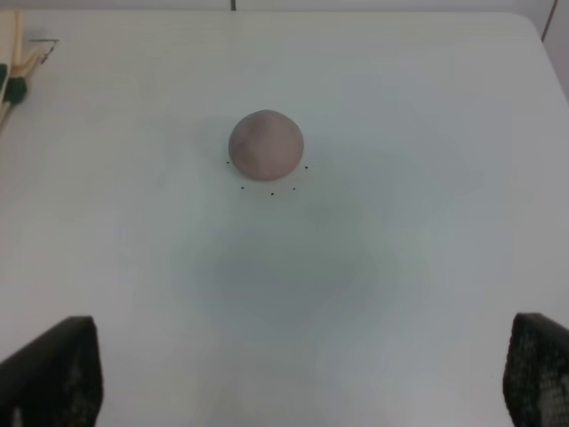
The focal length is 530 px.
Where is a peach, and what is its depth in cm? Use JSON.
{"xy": [265, 145], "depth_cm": 47.6}
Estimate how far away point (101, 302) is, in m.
0.42
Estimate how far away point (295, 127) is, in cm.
49.9
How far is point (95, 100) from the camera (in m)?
0.59
